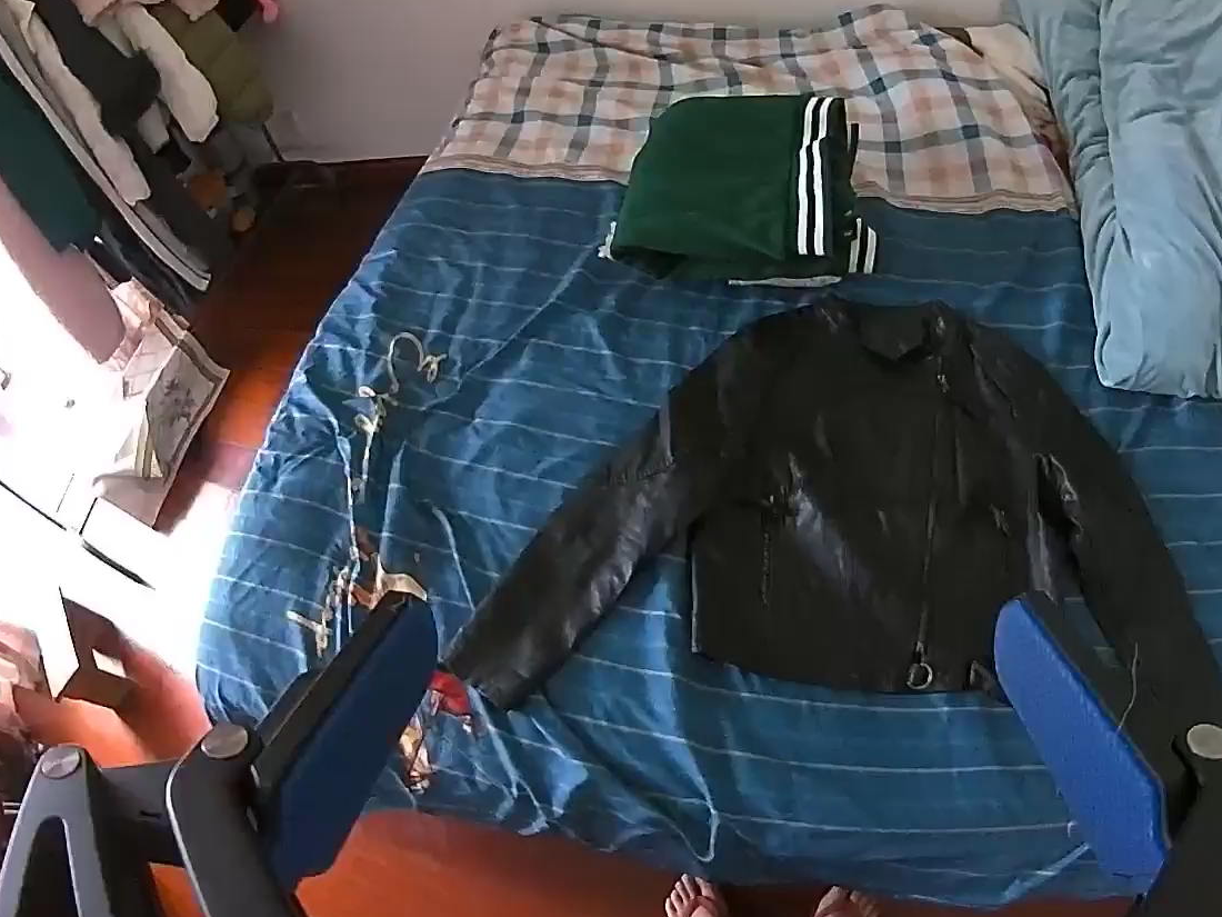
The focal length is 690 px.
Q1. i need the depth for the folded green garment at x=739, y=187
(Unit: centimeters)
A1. It's 85.6 cm away.

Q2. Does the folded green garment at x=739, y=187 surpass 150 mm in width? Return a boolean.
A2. true

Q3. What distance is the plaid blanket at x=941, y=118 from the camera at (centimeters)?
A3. Looks like 111.4 cm.

